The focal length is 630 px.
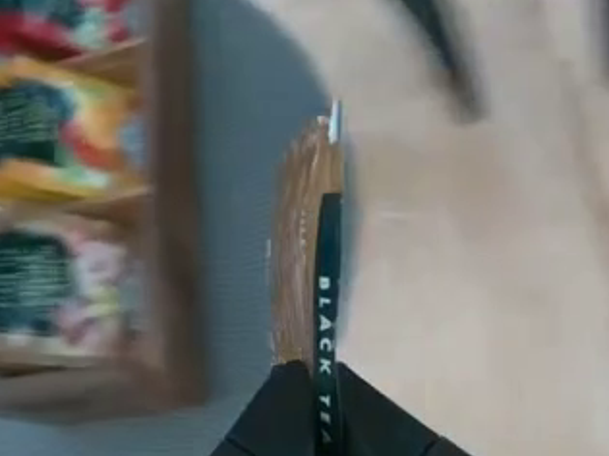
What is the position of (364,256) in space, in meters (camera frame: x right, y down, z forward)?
(0.025, 0.012, 0.271)

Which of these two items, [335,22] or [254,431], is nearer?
[254,431]

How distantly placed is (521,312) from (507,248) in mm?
27

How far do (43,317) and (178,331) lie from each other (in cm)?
5.3

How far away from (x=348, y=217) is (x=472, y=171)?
0.055 m

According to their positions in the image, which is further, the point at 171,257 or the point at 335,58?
the point at 335,58

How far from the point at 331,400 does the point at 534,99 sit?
9.14 inches

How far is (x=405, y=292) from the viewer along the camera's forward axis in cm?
26.1

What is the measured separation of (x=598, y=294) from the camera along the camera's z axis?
0.245 meters

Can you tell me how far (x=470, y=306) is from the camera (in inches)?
9.97

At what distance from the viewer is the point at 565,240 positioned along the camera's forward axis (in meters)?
0.256

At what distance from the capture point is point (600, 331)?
0.239 m

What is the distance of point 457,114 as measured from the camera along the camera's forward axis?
0.289 meters

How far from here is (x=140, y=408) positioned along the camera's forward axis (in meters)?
0.244

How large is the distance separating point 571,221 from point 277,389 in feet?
0.662

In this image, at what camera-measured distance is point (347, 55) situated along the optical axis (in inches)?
12.38

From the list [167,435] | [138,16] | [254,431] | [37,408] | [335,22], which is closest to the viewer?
[254,431]

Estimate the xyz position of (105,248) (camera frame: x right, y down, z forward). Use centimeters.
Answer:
(-8.3, 0.8, 25.5)

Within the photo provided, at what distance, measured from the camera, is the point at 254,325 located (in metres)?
0.268

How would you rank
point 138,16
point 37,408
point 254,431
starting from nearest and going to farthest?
point 254,431 < point 37,408 < point 138,16

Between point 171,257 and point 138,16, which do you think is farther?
point 138,16

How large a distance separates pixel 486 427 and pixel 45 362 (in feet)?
0.546

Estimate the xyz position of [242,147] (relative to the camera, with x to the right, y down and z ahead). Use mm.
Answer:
(-31, -39, 306)
